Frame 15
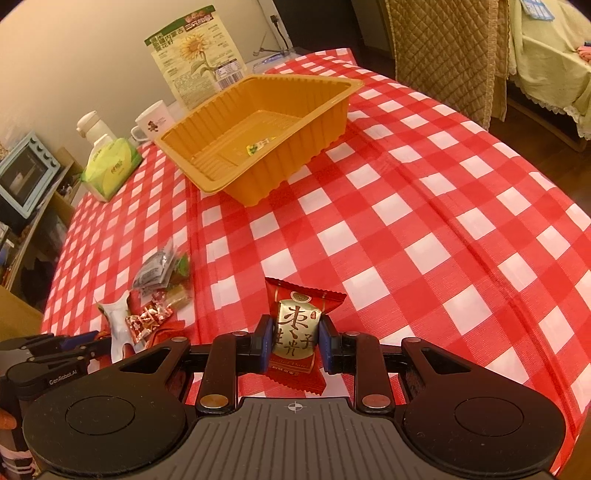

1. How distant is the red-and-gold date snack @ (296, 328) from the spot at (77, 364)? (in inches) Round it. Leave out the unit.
9
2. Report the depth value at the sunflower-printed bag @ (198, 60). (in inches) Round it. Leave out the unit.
21
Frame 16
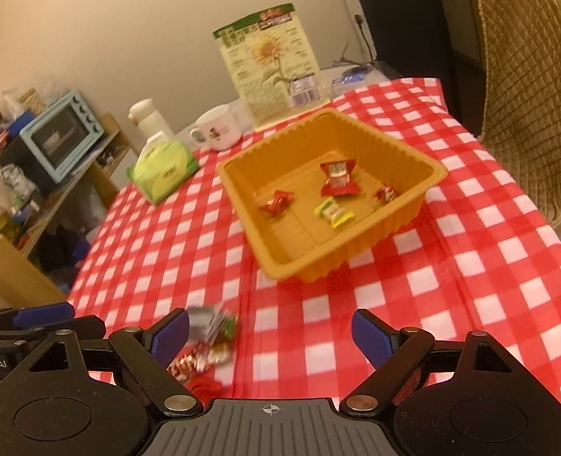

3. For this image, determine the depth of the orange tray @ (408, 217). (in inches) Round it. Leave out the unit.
13
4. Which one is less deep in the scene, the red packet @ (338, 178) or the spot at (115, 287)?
red packet @ (338, 178)
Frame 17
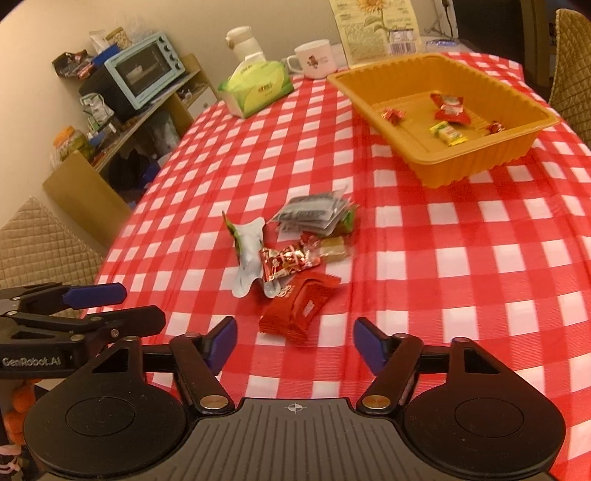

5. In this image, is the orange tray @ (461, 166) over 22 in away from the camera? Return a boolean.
False
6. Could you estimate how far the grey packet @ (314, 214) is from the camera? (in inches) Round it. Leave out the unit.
10
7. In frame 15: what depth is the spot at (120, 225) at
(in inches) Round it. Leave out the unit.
16
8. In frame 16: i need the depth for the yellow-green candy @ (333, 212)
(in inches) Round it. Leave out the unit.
15
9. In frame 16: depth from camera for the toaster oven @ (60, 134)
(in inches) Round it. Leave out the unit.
44
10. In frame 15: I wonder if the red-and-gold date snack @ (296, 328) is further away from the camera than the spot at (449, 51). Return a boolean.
False
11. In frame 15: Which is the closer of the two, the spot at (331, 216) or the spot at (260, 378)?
spot at (260, 378)
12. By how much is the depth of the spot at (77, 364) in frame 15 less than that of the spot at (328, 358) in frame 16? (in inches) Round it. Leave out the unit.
3
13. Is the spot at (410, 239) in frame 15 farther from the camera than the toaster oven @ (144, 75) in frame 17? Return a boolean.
False
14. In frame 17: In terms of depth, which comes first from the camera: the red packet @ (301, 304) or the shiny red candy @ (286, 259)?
red packet
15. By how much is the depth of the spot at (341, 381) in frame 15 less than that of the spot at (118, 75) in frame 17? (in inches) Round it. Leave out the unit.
25
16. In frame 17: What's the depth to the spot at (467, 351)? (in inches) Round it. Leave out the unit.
3
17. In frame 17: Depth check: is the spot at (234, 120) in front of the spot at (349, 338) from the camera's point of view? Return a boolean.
False
